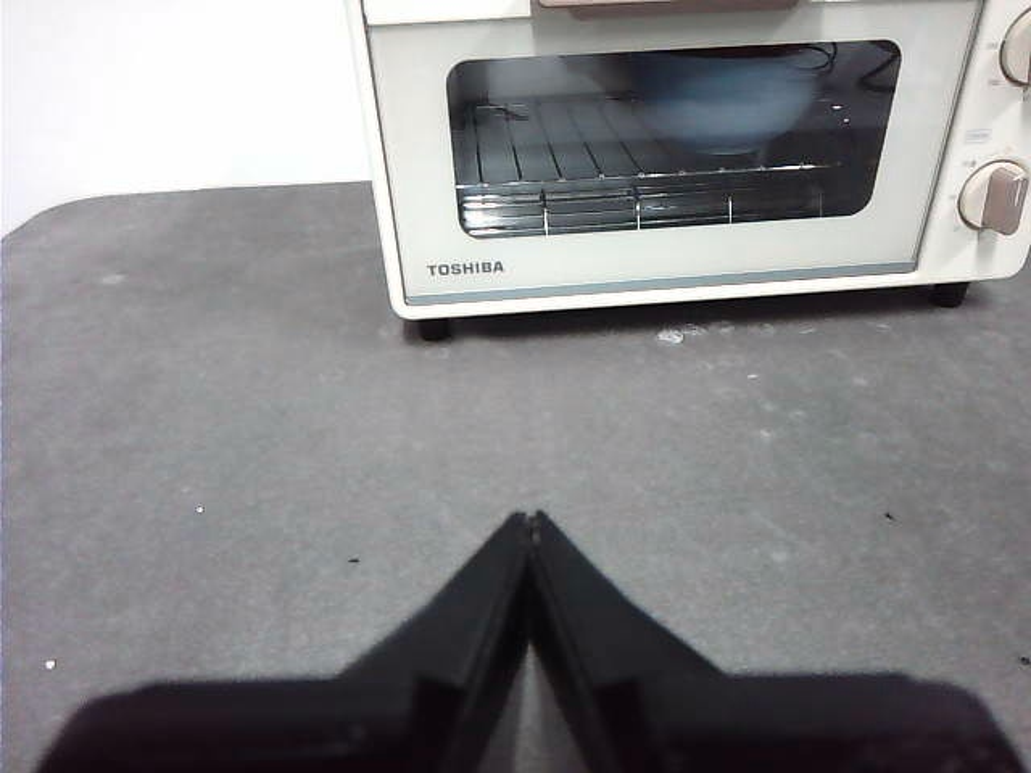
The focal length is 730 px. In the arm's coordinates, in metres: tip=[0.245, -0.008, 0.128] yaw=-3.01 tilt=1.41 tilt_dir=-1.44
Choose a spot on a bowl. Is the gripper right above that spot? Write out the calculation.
Bowl: at (725, 107)
Going straight down, the gripper lands: below the image
Error right in the image ≈ 0.097 m
Error up in the image ≈ 0.292 m
Image right, in the arm's axes = (cos(yaw), sin(yaw)) = (cos(-3.01), sin(-3.01)) = (-0.991, -0.131)
Image up, in the arm's axes = (-sin(yaw), cos(yaw)) = (0.131, -0.991)
Move = error right · image right + error up · image up = 0.097 · (-0.991, -0.131) + 0.292 · (0.131, -0.991) = (-0.058, -0.302) m
New position = tip + move = (0.245, -0.008) + (-0.058, -0.302) = (0.187, -0.310) m
Length of the move = √((-0.058)² + (-0.302)²) = 0.308 m
Lined up (within 0.02 m)? 0.308 ≥ 0.02, so no
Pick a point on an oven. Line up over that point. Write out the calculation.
Oven: at (645, 260)
Going straight down, the gripper lands: below the image
Error right in the image ≈ 0.063 m
Error up in the image ≈ 0.293 m
Image right, in the arm's axes = (cos(yaw), sin(yaw)) = (cos(-3.01), sin(-3.01)) = (-0.991, -0.131)
Image up, in the arm's axes = (-sin(yaw), cos(yaw)) = (0.131, -0.991)
Move = error right · image right + error up · image up = 0.063 · (-0.991, -0.131) + 0.293 · (0.131, -0.991) = (-0.024, -0.299) m
New position = tip + move = (0.245, -0.008) + (-0.024, -0.299) = (0.221, -0.307) m
Length of the move = √((-0.024)² + (-0.299)²) = 0.300 m
Lined up already (within 0.02 m)? 0.300 ≥ 0.02, so no
